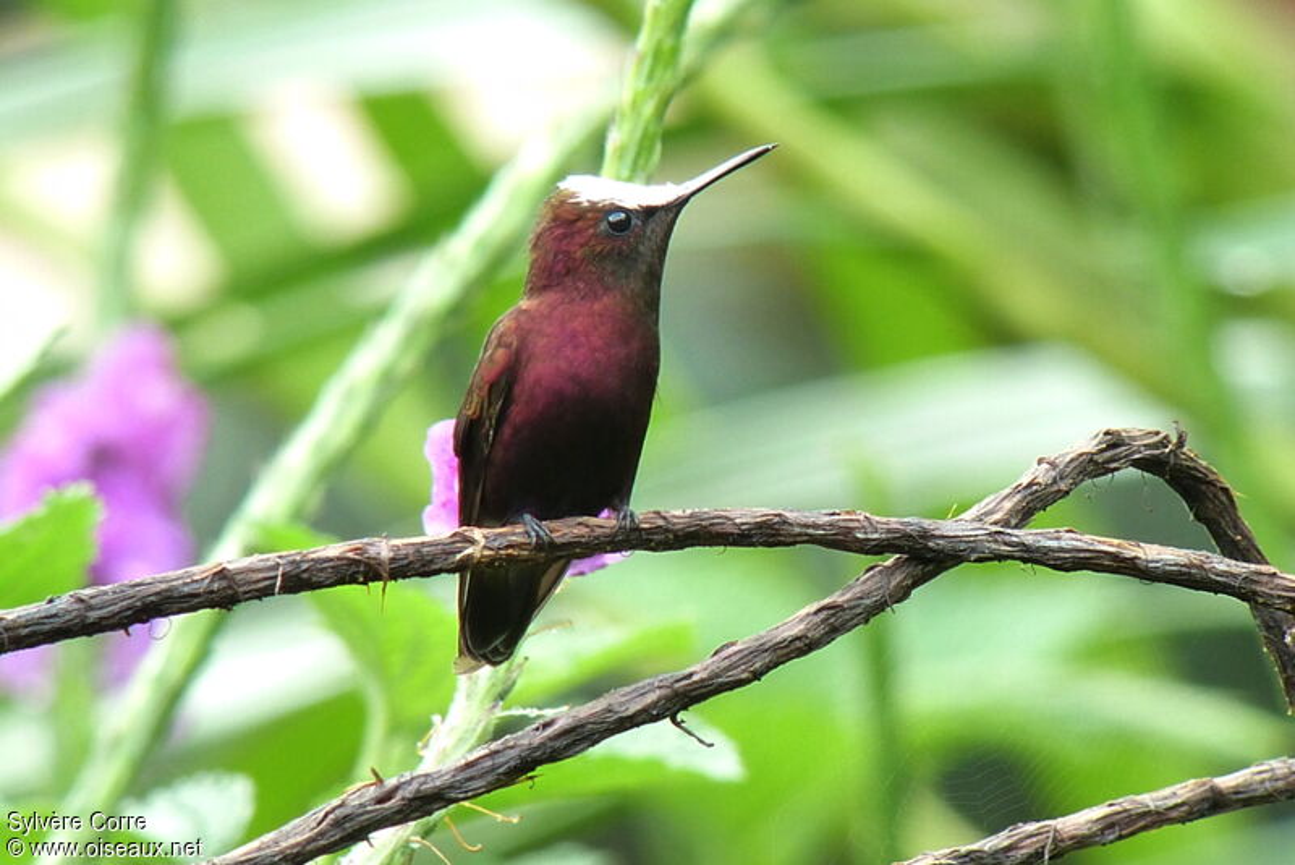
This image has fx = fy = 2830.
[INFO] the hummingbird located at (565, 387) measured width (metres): 0.02
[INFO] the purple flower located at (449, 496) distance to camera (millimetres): 339
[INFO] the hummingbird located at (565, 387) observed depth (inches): 14
